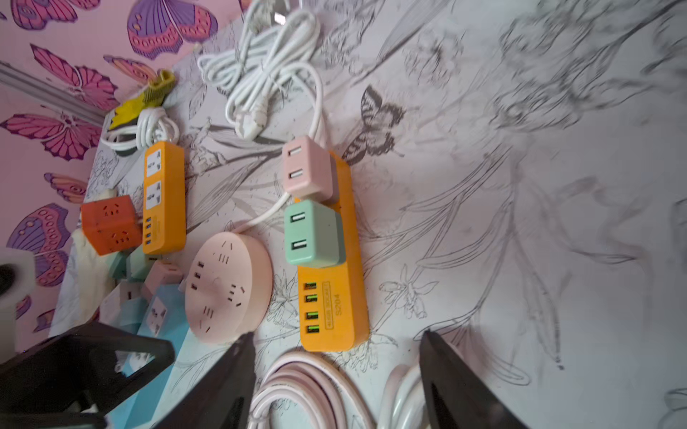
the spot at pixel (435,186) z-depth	20.1 centimeters.
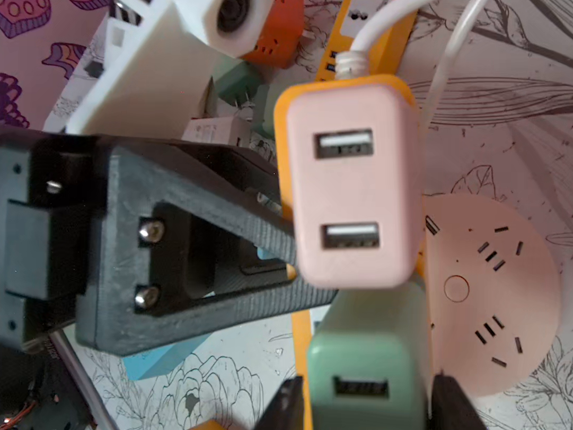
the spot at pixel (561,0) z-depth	20.8 centimeters.
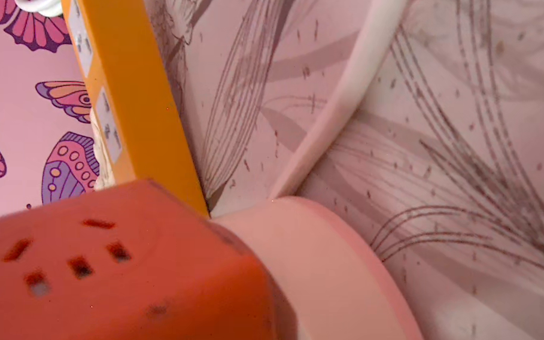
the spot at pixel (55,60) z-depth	73.7 centimeters.
